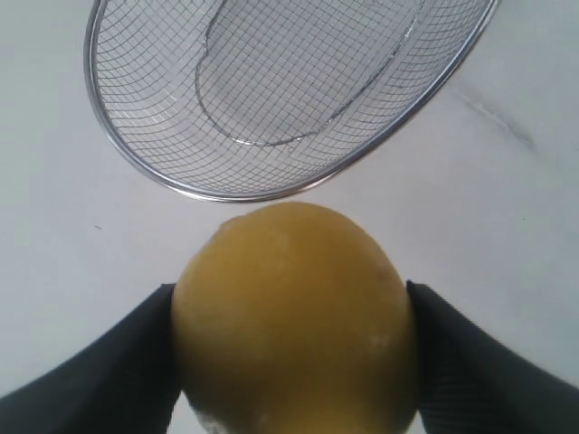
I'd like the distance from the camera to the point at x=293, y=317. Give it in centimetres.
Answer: About 8.8 cm.
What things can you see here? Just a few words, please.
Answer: Wire mesh basket, rounded yellow-brown object, dark gripper fingers, pale surface
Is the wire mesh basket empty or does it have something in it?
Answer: The part of the basket that is visible looks empty.
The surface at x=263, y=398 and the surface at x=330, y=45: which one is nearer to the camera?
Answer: The surface at x=263, y=398, it seems.
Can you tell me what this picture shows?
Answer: A rounded yellow-brown object is between dark gripper fingers over a pale surface, with a metal wire mesh basket beyond it.
